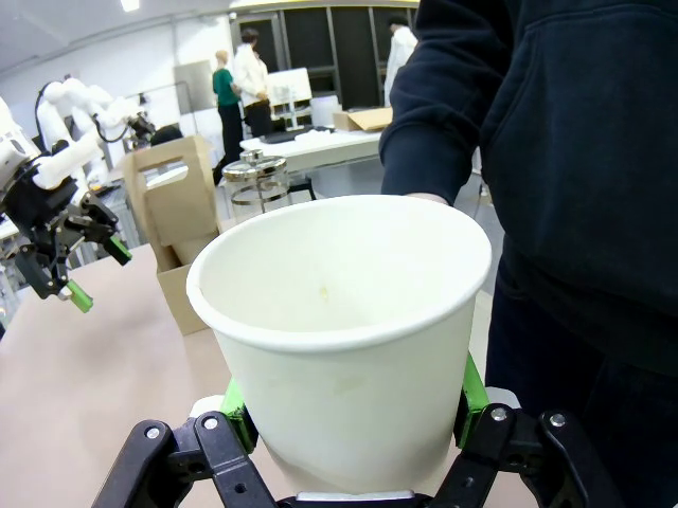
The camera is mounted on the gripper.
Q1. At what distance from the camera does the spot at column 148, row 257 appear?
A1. 69.8 cm

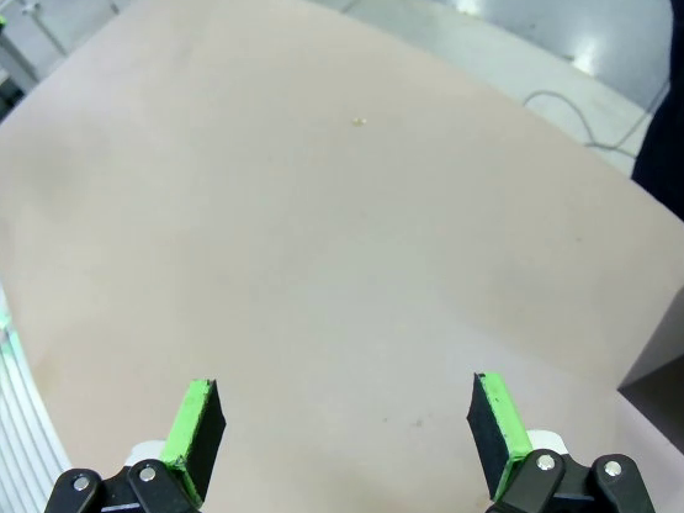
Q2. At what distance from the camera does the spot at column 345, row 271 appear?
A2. 39.9 cm

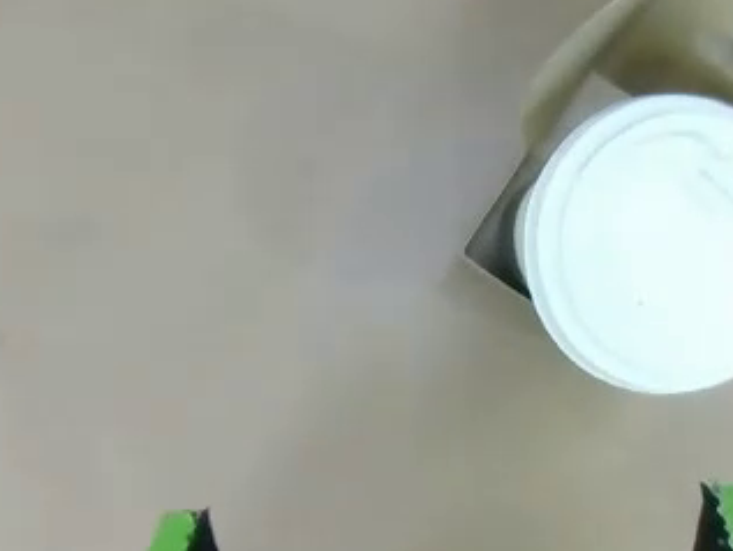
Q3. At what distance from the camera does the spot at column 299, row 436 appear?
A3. 41.7 cm

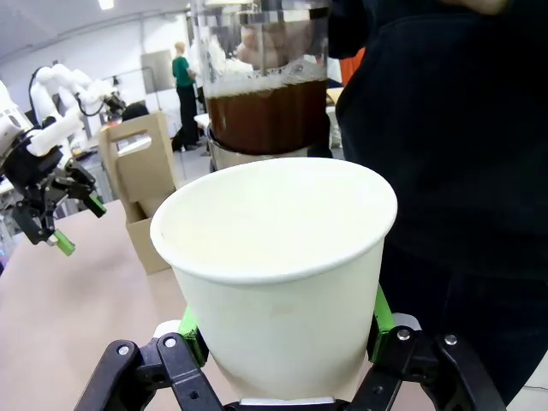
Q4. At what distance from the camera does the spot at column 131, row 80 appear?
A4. 512.1 cm

